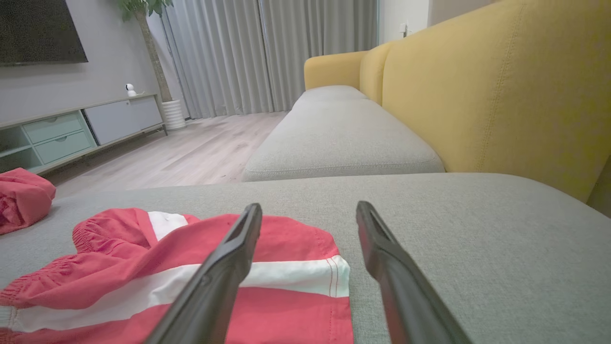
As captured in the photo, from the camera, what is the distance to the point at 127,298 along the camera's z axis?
0.196 meters

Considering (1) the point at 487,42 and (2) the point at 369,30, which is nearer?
(1) the point at 487,42

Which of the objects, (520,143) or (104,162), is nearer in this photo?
(520,143)

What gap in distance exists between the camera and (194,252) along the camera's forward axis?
7.93 inches

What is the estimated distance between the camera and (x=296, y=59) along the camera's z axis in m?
3.391

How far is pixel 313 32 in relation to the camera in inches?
126.89

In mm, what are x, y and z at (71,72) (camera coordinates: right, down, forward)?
(-2160, -1094, 2054)

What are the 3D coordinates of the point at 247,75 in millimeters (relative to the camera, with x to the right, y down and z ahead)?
(-873, -1754, 3533)

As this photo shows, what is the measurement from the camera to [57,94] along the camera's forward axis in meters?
1.936

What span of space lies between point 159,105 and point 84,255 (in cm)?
312.8

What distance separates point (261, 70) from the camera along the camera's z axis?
11.471 ft

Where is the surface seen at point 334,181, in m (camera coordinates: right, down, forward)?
(0.053, -0.017, 0.431)

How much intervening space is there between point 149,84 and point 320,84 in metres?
2.235

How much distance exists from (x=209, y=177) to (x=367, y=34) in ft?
9.924

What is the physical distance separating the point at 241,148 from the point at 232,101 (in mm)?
2084

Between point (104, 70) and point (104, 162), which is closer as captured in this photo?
point (104, 162)

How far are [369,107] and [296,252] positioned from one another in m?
1.085

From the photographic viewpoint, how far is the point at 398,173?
0.588m

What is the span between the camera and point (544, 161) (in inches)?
18.77

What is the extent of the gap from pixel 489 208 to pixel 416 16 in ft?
6.399

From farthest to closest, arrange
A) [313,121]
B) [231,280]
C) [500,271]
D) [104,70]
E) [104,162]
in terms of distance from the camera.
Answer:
[104,70] → [104,162] → [313,121] → [500,271] → [231,280]

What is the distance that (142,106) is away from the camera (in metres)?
2.483

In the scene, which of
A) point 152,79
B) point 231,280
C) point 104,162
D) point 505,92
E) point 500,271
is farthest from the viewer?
point 152,79
